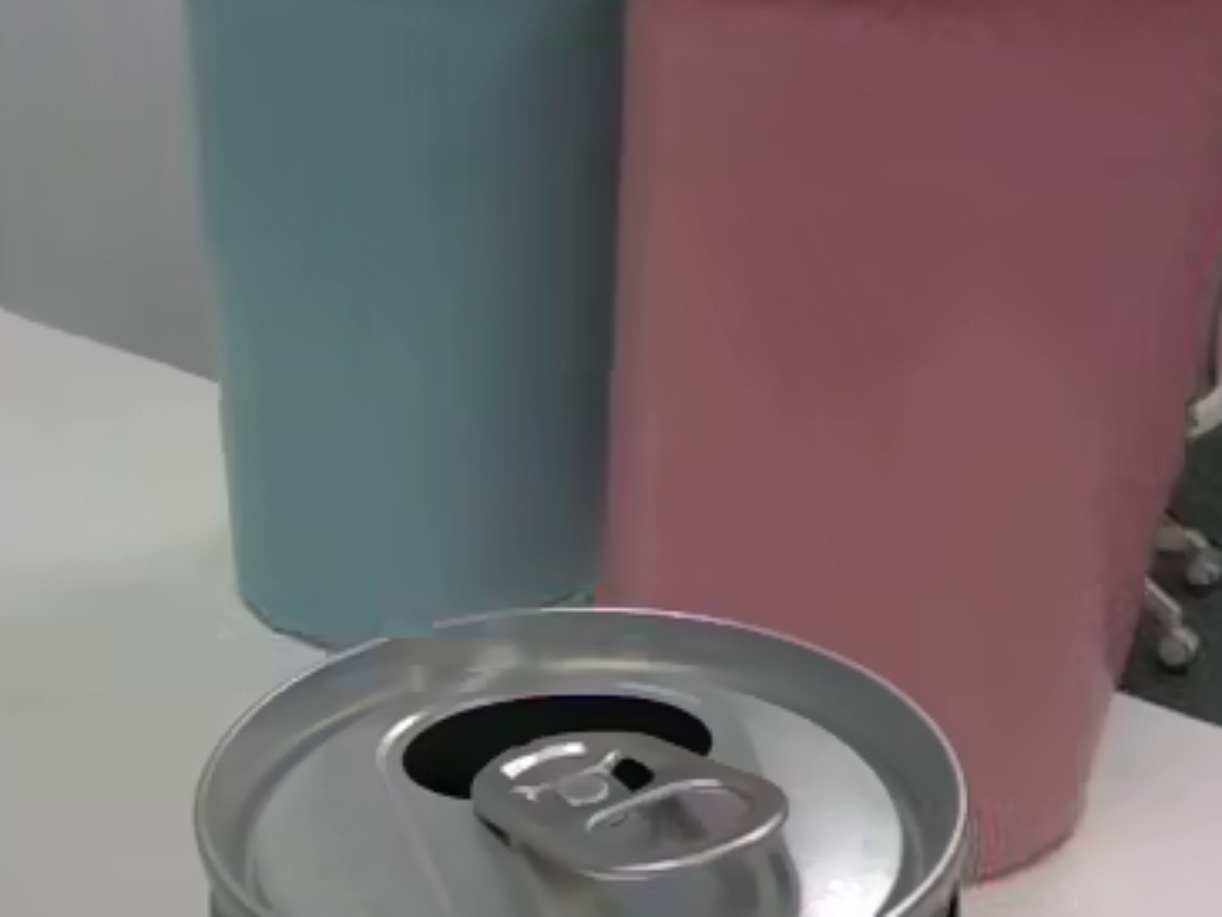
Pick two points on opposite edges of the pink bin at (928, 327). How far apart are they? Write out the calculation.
Real size ≈ 13.9 cm
Edge pixels: (615, 383), (1184, 433)
Apparent size = √((1184 - 615)² + (433 - 383)²) = 571 px
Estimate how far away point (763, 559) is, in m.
0.316
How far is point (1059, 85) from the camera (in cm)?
25.5
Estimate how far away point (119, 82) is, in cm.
158.8
